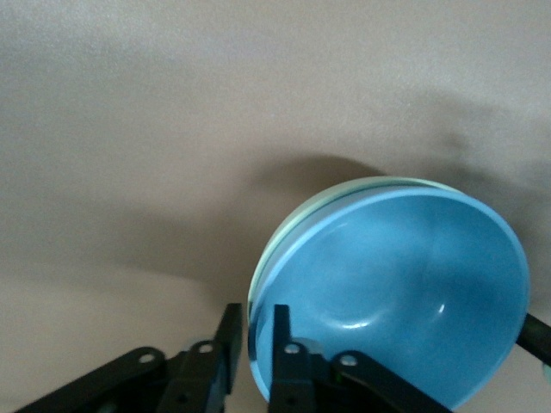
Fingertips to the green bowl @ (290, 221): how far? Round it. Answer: 6 centimetres
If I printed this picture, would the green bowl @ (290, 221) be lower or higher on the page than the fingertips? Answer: higher
